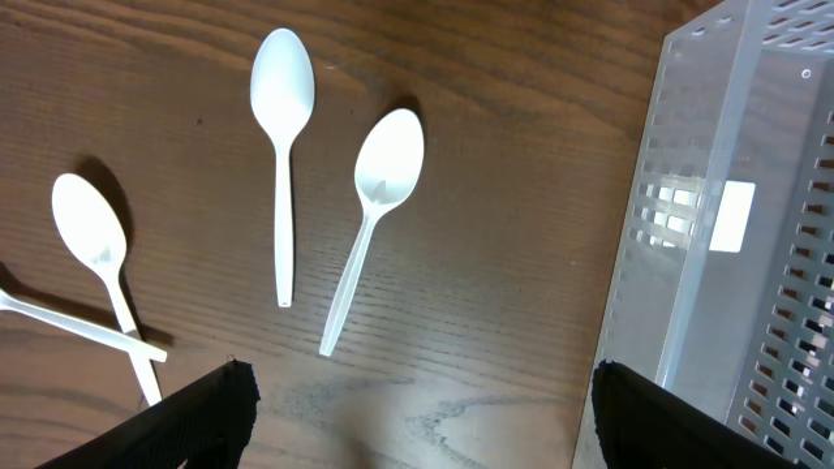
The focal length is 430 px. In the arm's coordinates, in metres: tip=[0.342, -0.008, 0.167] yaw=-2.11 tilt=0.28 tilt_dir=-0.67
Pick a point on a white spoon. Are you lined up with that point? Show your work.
White spoon: pixel (82, 213)
Going straight down, the gripper lands at: (408, 237)
Gap right in the image ≈ -0.196 m
Gap up in the image ≈ 0.016 m
Image right, in the arm's axes = (cos(yaw), sin(yaw)) = (cos(-2.11), sin(-2.11)) = (-0.513, -0.858)
Image up, in the arm's axes = (-sin(yaw), cos(yaw)) = (0.858, -0.513)
Move = gap right · image right + gap up · image up = -0.196 · (-0.513, -0.858) + 0.016 · (0.858, -0.513) = (0.114, 0.160) m
New position = tip + move = (0.342, -0.008) + (0.114, 0.160) = (0.456, 0.152) m
Distance to move = √(0.114² + 0.160²) = 0.196 m
Lined up (within 0.02 m)? 0.196 ≥ 0.02, so no
